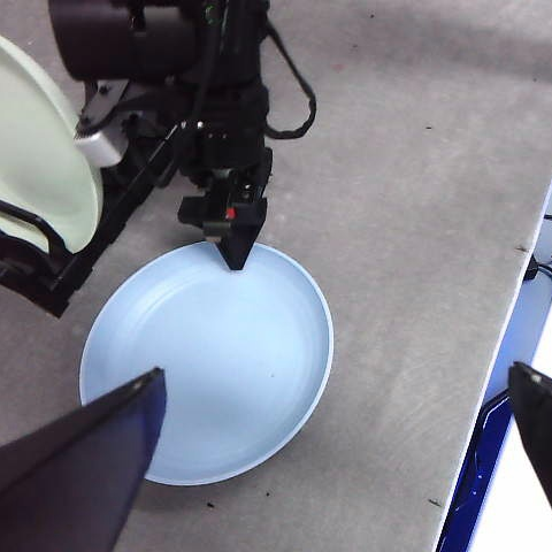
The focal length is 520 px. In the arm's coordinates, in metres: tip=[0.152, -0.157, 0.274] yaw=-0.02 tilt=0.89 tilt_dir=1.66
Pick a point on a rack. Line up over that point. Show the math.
Rack: at (32, 270)
Spot straight below the gripper: (392, 508)
Error right in the picture ≈ -0.305 m
Error up in the picture ≈ 0.196 m
Picture right, in the arm's axes = (cos(yaw), sin(yaw)) = (cos(-0.02), sin(-0.02)) = (1.000, -0.020)
Picture up, in the arm's axes = (-sin(yaw), cos(yaw)) = (0.020, 1.000)
Move = error right × picture right + error up × picture up = -0.305 × (1.000, -0.020) + 0.196 × (0.020, 1.000) = (-0.301, 0.202) m
Target = tip + move = (0.152, -0.157) + (-0.301, 0.202) = (-0.149, 0.045) m
Length of the move = √((-0.301)² + 0.202²) = 0.362 m
Lined up already (within 0.02 m)? 0.362 ≥ 0.02, so no
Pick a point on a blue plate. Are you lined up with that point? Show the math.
Blue plate: at (209, 363)
Spot straight below the gripper: (392, 508)
Error right in the picture ≈ -0.141 m
Error up in the picture ≈ 0.109 m
Picture right, in the arm's axes = (cos(yaw), sin(yaw)) = (cos(-0.02), sin(-0.02)) = (1.000, -0.020)
Picture up, in the arm's axes = (-sin(yaw), cos(yaw)) = (0.020, 1.000)
Move = error right × picture right + error up × picture up = -0.141 × (1.000, -0.020) + 0.109 × (0.020, 1.000) = (-0.139, 0.112) m
Target = tip + move = (0.152, -0.157) + (-0.139, 0.112) = (0.013, -0.045) m
Length of the move = √((-0.139)² + 0.112²) = 0.179 m
Lined up (within 0.02 m)? 0.179 ≥ 0.02, so no
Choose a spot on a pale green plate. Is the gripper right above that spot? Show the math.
Pale green plate: at (21, 137)
Spot straight below the gripper: (392, 508)
Error right in the picture ≈ -0.286 m
Error up in the picture ≈ 0.276 m
Picture right, in the arm's axes = (cos(yaw), sin(yaw)) = (cos(-0.02), sin(-0.02)) = (1.000, -0.020)
Picture up, in the arm's axes = (-sin(yaw), cos(yaw)) = (0.020, 1.000)
Move = error right × picture right + error up × picture up = -0.286 × (1.000, -0.020) + 0.276 × (0.020, 1.000) = (-0.280, 0.282) m
Target = tip + move = (0.152, -0.157) + (-0.280, 0.282) = (-0.128, 0.125) m
Length of the move = √((-0.280)² + 0.282²) = 0.397 m
Lined up (within 0.02 m)? 0.397 ≥ 0.02, so no
